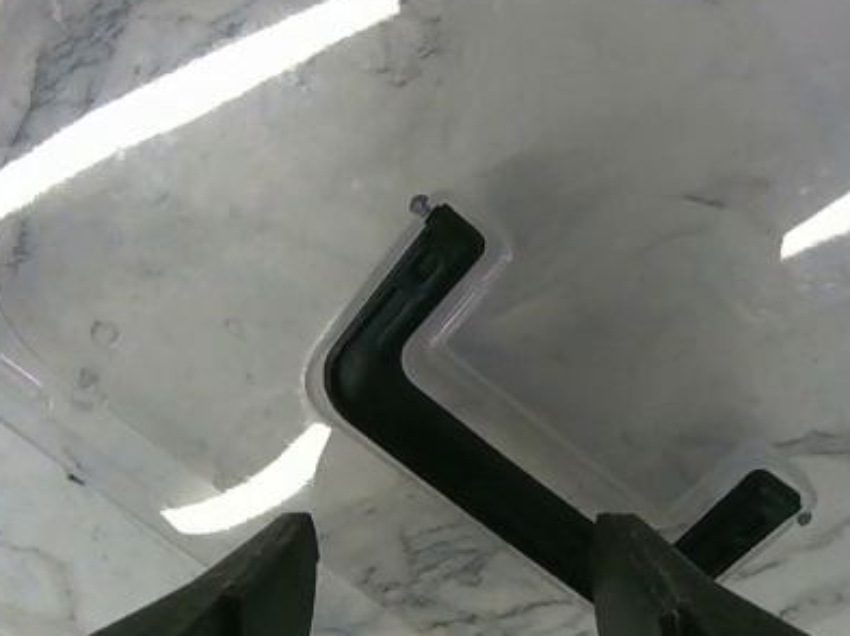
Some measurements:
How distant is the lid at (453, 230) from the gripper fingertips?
approx. 0.051 metres
